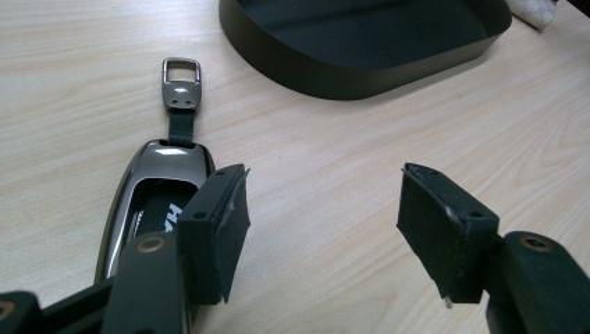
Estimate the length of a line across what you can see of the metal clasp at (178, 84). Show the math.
Actual span ≈ 1.9 cm
Opposite edges: (163, 84), (201, 84)
Span in the image = 201 - 163 = 38 px
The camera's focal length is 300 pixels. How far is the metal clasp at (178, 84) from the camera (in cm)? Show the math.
Distance from the camera = focal length * actual span / span in the image = 300 * 1.9 / 38 = 15.0 cm
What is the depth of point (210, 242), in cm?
6.8
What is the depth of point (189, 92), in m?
0.16
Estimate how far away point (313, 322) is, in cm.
13.3
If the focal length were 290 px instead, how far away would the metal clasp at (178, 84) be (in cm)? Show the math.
Distance from the camera = focal length * actual span / span in the image = 290 * 1.9 / 38 = 14.5 cm
